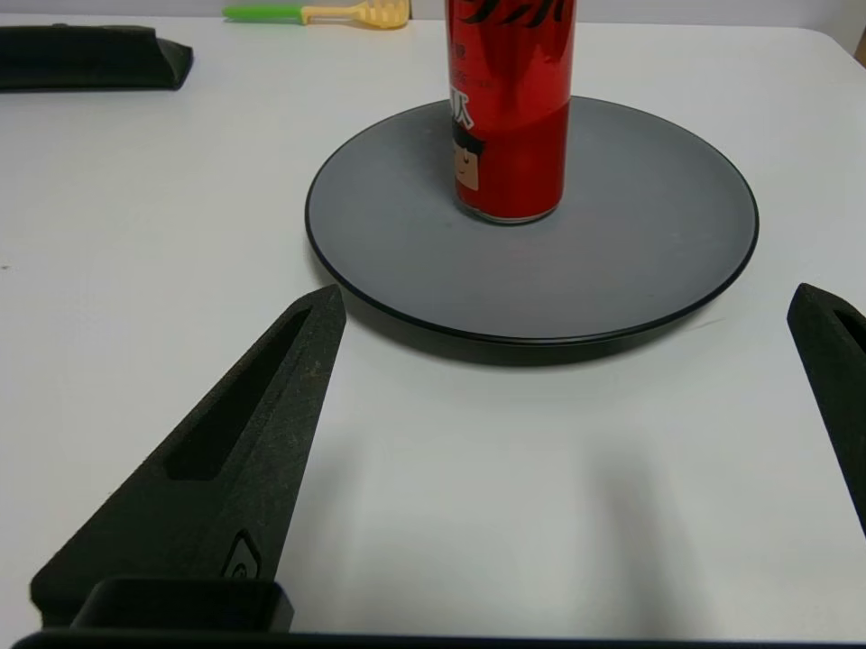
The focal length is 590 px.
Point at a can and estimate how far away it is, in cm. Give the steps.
Pixel: (510, 118)
Endpoints: (453, 111), (568, 111)
Size in the image = 568 - 453 = 115 px
Physical size ≈ 5.3 cm
Depth = focal length × physical size / size in the image = 590 × 5.3 / 115 = 27.2 cm
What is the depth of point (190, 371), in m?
0.236
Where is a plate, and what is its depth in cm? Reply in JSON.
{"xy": [655, 243], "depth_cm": 28.9}
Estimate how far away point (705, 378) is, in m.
0.238
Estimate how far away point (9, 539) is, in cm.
18.4
